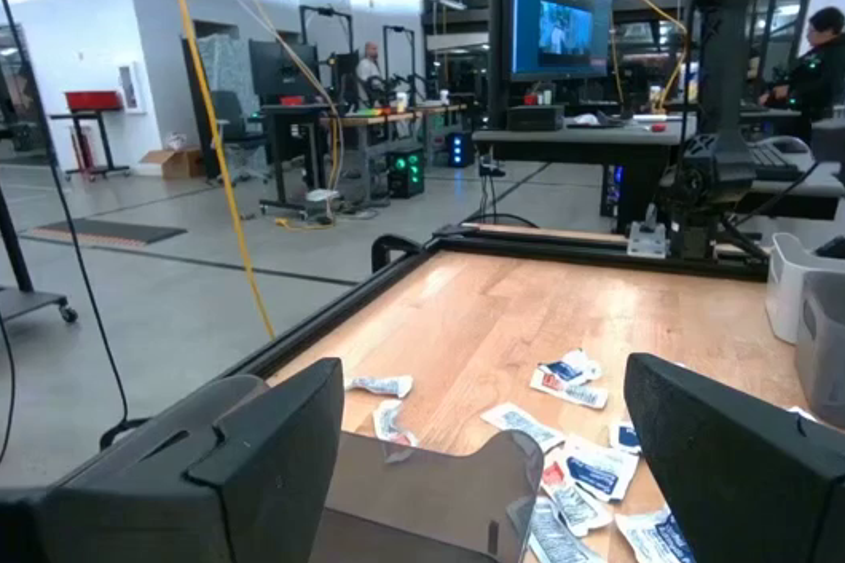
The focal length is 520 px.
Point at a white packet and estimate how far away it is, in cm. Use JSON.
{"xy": [509, 418], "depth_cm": 39.7}
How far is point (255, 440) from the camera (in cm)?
7.0
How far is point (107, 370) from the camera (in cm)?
216.9
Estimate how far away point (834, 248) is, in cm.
61.2
